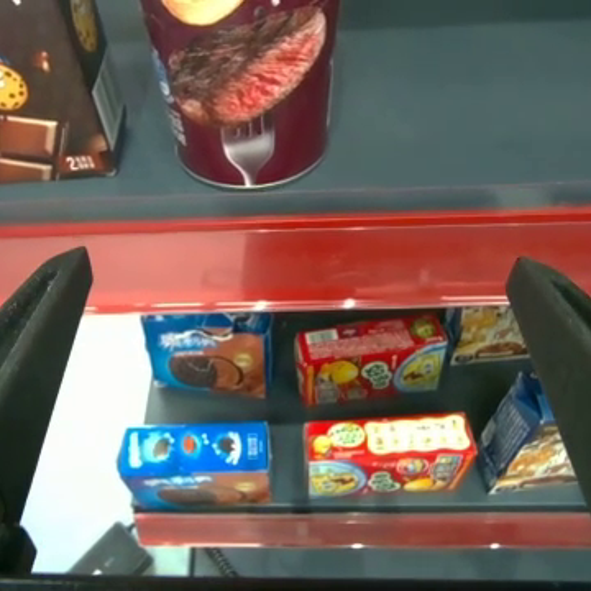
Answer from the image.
What's the depth of the orange box at pixel (407, 453) in this frame? No need to be exact.
0.48 m
So how long's the orange box at pixel (407, 453)? No need to be exact.
0.15 m
Calculate the distance from the maroon can at pixel (243, 50) to the orange box at pixel (407, 453). No need to be exact.
0.40 m
Estimate the distance between the camera and the maroon can. No need to be exact.
0.17 m
